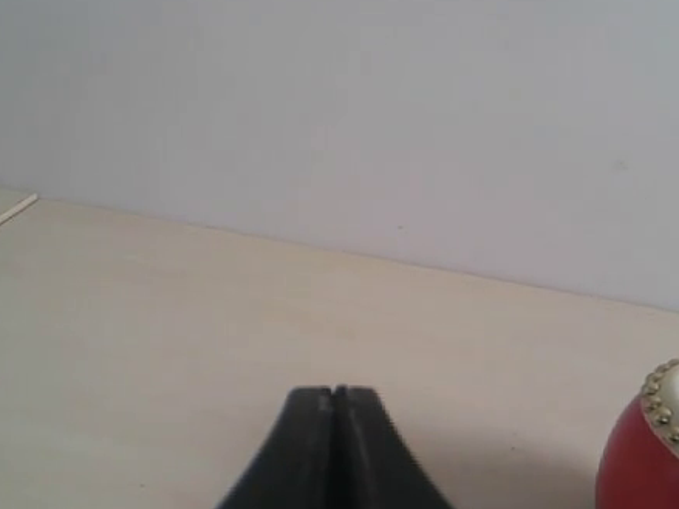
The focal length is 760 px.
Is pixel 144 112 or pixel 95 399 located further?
pixel 144 112

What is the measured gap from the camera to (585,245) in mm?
669

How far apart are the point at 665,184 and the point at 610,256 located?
0.256ft

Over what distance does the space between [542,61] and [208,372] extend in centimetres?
34.6

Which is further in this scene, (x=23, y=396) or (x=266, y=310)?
(x=266, y=310)

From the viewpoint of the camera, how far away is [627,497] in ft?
1.02

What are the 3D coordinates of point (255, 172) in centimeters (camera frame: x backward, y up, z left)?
(-67.6, 7.3, 7.5)

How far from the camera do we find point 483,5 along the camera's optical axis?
0.58 meters

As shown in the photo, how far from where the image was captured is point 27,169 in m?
0.71

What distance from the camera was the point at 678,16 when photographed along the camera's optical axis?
0.56 metres

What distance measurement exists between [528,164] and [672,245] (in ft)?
0.48

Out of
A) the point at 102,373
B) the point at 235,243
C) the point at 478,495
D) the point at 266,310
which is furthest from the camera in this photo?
the point at 235,243

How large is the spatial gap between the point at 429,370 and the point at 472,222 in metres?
0.18

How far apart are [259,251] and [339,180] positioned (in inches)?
3.85

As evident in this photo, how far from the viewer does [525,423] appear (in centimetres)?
50.0

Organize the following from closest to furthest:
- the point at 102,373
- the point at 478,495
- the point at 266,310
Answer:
the point at 478,495
the point at 102,373
the point at 266,310

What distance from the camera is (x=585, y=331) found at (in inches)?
24.70

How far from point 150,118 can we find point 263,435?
334 mm

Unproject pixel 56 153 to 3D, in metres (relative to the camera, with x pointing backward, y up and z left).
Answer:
(-0.698, 0.092, 0.260)

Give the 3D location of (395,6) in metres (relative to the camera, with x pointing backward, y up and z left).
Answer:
(-0.589, 0.192, -0.043)

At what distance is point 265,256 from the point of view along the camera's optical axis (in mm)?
679

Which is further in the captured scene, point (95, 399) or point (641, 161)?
point (641, 161)

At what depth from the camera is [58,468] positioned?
0.41 m
